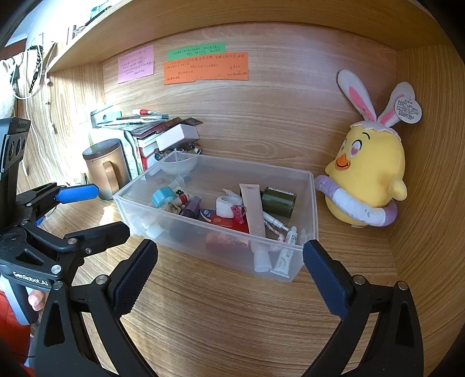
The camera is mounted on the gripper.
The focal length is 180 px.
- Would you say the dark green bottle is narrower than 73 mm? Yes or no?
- yes
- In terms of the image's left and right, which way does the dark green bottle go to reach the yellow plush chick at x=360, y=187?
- right
